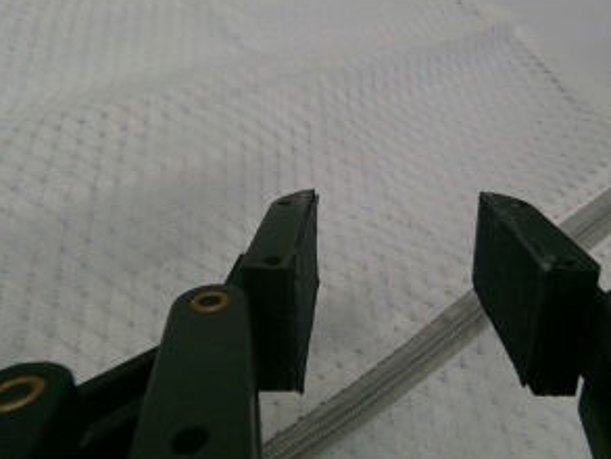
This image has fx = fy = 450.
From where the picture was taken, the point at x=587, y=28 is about 26.7cm away.
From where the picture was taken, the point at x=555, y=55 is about 24.6cm away.
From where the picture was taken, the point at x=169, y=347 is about 6.5cm away.
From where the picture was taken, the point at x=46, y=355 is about 13.0cm away.
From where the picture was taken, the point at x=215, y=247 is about 16.3cm away.
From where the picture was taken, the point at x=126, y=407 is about 7.0cm away.
